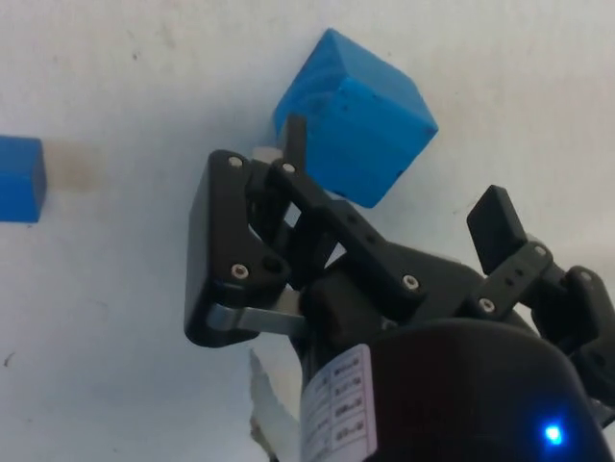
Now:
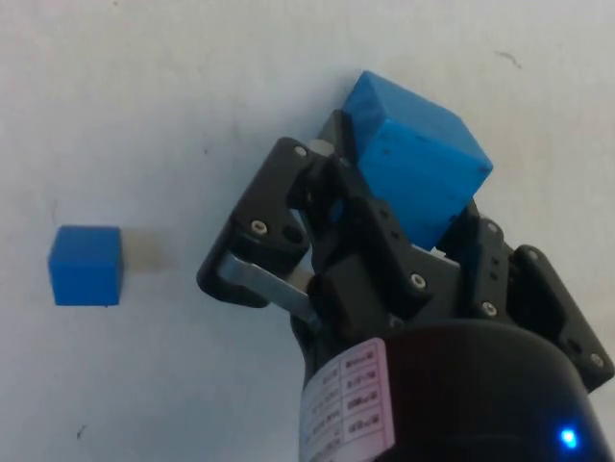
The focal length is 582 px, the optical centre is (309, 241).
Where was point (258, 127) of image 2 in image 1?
[192, 31]
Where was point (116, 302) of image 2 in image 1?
[37, 220]
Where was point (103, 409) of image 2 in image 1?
[32, 336]
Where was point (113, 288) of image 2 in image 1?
[33, 205]
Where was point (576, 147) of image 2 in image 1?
[530, 74]
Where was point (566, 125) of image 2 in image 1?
[521, 49]
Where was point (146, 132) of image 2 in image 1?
[66, 30]
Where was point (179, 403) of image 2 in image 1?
[113, 332]
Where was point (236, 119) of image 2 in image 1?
[168, 21]
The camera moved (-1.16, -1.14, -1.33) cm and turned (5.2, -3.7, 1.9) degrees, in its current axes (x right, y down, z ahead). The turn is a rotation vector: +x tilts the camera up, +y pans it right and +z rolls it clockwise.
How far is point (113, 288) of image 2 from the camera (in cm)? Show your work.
Same point in image 1: (33, 205)
Lens distortion: small
Corrected for the turn = (33, 205) rotated by (-5.2, 3.7, -1.9) degrees = (78, 266)
Shift in x = 78 - 113 = -35 px
Pixels from centre = 78 - 309 = -231 px
Depth = (focal length · move right - pixels from centre · move ahead) / shift = (582 · (-1.16) - (-231) · (-1.33)) / (-35) = (-675.12 - 307.23) / (-35) = -982.35 / (-35) = 28.1 cm
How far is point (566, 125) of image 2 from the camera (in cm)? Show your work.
Same point in image 1: (521, 49)
Lens distortion: small
Corrected for the turn = (521, 49) rotated by (-5.2, 3.7, -1.9) degrees = (553, 95)
Shift in y = 95 - 125 = -30 px
Pixels from centre = 95 - 241 = -146 px
Depth = (focal length · move down - pixels from centre · move ahead) / shift = (582 · (-1.14) - (-146) · (-1.33)) / (-30) = (-663.48 - 194.18) / (-30) = -857.66 / (-30) = 28.6 cm
